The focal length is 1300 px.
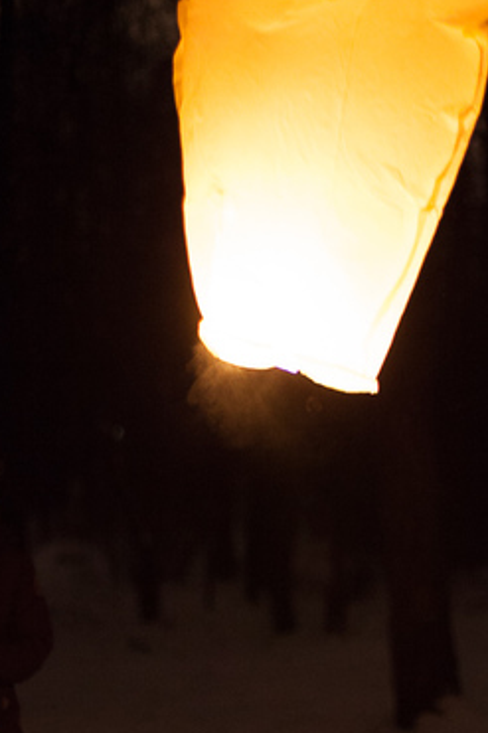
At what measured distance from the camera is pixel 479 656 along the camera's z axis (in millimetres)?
13179

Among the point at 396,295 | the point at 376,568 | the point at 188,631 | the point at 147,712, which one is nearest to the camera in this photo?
the point at 396,295

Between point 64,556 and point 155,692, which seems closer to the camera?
point 155,692

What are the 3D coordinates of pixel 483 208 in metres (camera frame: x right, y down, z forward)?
(3.06, -2.02, 16.65)

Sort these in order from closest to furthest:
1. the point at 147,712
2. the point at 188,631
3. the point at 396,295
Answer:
the point at 396,295, the point at 147,712, the point at 188,631

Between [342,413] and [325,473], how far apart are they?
8.94 feet

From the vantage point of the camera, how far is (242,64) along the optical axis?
9.83ft

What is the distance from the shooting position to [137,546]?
662 inches

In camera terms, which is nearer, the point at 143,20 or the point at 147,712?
the point at 147,712

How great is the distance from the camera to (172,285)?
15729mm

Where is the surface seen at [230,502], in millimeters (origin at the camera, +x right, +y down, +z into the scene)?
(-214, 2132, 20291)

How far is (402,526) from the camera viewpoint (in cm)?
964

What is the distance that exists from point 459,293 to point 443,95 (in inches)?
538

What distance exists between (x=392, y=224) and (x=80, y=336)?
1683 cm

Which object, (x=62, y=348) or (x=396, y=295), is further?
(x=62, y=348)

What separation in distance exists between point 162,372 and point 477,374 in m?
4.05

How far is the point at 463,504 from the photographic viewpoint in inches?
716

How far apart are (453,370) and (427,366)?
7.32 m

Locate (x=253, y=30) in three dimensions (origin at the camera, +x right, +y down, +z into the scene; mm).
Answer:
(24, -759, 2993)

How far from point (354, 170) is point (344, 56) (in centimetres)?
26

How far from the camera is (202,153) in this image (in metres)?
3.04

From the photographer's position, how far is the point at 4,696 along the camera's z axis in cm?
452

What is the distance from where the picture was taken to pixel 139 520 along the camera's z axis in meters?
17.0
